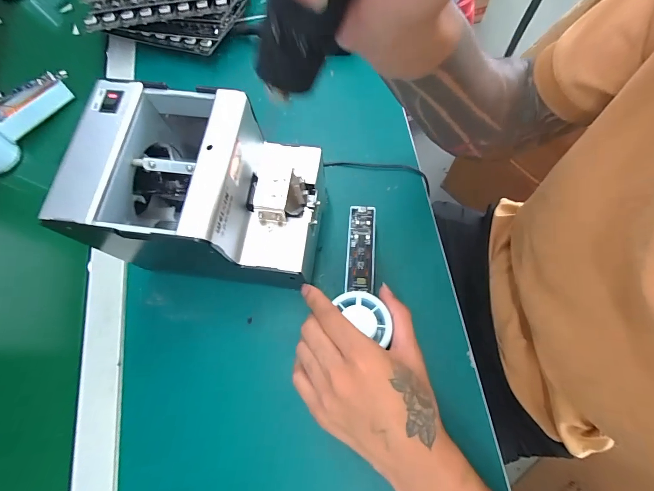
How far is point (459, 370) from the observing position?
0.322 metres

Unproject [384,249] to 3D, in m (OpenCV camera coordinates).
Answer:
(0.068, 0.005, 0.388)

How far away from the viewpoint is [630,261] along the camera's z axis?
0.246 meters

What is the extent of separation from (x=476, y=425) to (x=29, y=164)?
61.5 cm

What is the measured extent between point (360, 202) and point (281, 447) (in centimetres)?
46.8

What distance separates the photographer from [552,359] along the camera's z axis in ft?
1.133

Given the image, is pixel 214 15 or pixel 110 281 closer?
pixel 110 281

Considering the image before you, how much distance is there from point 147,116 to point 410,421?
1.025 feet

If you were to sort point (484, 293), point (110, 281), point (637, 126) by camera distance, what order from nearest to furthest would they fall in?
point (637, 126) < point (110, 281) < point (484, 293)

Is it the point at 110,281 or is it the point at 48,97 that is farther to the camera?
the point at 48,97

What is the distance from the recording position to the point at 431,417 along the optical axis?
0.787 feet

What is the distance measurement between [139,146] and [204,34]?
264mm

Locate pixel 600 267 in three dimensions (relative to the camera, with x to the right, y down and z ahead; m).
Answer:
(0.225, 0.018, 0.273)

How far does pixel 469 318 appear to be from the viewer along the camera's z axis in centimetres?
52.7

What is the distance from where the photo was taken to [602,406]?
0.285 meters

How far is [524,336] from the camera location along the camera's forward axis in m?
0.407

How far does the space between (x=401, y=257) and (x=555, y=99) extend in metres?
0.201

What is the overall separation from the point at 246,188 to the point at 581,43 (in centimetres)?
28.0

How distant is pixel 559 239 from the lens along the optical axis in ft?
1.017

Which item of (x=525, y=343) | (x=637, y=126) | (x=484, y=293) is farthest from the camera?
(x=484, y=293)

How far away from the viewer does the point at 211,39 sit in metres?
0.433

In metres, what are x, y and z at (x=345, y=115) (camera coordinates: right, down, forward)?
(0.021, -0.147, 0.374)

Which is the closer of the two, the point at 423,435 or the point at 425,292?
the point at 423,435
